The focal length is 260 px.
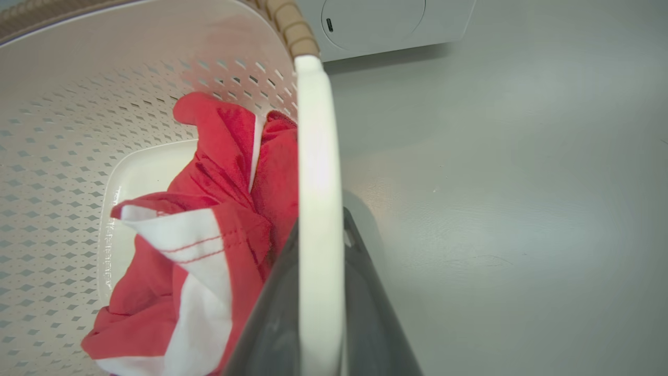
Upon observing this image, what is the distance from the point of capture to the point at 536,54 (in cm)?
20.3

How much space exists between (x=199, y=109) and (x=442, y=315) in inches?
8.64

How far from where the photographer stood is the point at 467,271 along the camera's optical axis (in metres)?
0.189

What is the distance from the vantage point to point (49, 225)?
218mm

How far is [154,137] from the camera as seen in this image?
0.234 metres

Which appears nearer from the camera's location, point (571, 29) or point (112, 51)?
point (112, 51)

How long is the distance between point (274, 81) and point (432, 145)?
133 millimetres

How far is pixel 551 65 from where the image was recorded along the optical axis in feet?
0.654

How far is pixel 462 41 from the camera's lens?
219 millimetres

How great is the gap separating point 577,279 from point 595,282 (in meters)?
0.012

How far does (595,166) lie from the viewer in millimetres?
181

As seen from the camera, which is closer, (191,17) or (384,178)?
(191,17)

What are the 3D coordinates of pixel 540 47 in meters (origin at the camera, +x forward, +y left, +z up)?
(0.203, -0.171, 0.132)

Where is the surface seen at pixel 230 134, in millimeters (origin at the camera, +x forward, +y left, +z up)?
(153, 62, 44)

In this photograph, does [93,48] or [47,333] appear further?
[47,333]

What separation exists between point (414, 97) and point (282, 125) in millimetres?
124

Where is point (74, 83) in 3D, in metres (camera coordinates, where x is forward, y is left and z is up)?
(0.173, 0.183, 0.088)

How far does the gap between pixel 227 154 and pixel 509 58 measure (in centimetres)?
23.5

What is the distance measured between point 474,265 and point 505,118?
0.120m

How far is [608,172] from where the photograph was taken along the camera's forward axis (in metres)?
0.179

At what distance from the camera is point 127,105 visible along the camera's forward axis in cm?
19.8
